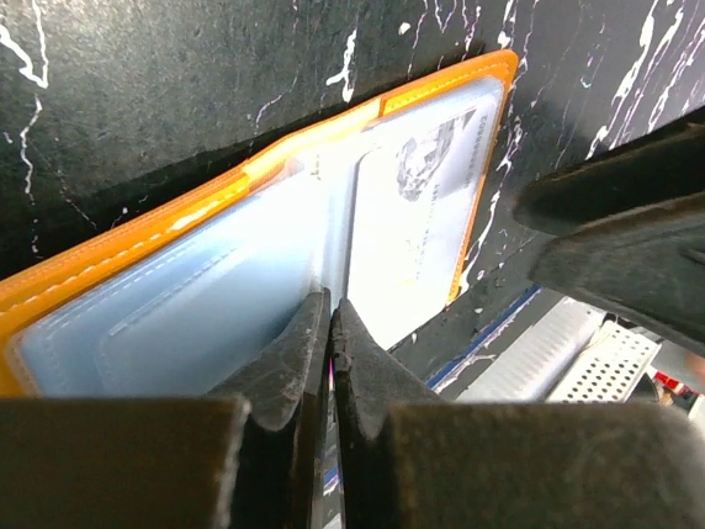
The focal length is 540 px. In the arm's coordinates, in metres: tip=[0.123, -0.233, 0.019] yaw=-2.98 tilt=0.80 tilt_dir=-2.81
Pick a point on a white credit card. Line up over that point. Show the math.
White credit card: pixel (420, 172)
Going straight down, the gripper lands at: (311, 288)
Offset right in the image ≈ 0.036 m
Offset up in the image ≈ 0.027 m
Image right, in the arm's axes = (cos(yaw), sin(yaw)) = (cos(-2.98), sin(-2.98)) = (-0.987, -0.161)
Image up, in the arm's axes = (-sin(yaw), cos(yaw)) = (0.161, -0.987)
Move = offset right × image right + offset up × image up = 0.036 × (-0.987, -0.161) + 0.027 × (0.161, -0.987) = (-0.031, -0.032) m
Target = tip + move = (0.123, -0.233) + (-0.031, -0.032) = (0.092, -0.265) m
Distance to move = √((-0.031)² + (-0.032)²) = 0.045 m
Lined up before the move (within 0.02 m)? 0.045 ≥ 0.02, so no
